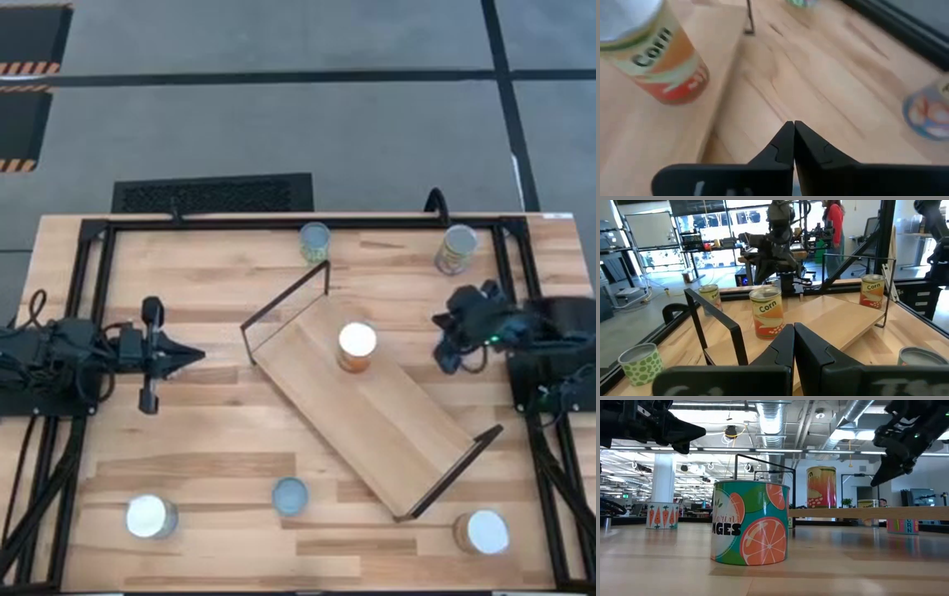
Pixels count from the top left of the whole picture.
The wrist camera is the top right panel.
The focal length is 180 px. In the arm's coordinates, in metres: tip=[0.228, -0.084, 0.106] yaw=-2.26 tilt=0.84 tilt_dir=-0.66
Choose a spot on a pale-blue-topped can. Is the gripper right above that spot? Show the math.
Pale-blue-topped can: pixel (927, 114)
Spot straight below the gripper: (788, 159)
Offset right in the picture ≈ 0.156 m
Offset up in the picture ≈ 0.042 m
Picture right, in the arm's axes = (cos(yaw), sin(yaw)) = (cos(-2.26), sin(-2.26)) = (-0.636, -0.772)
Picture up, in the arm's axes = (-sin(yaw), cos(yaw)) = (0.772, -0.636)
Move = offset right * picture right + offset up * picture up = 0.156 * (-0.636, -0.772) + 0.042 * (0.772, -0.636) = (-0.067, -0.147) m
Goal = tip + move = (0.228, -0.084) + (-0.067, -0.147) = (0.161, -0.231) m
Length of the move = sqrt((-0.067)^2 + (-0.147)^2) = 0.162 m
Lined up (within 0.02 m)? 0.162 >= 0.02, so no
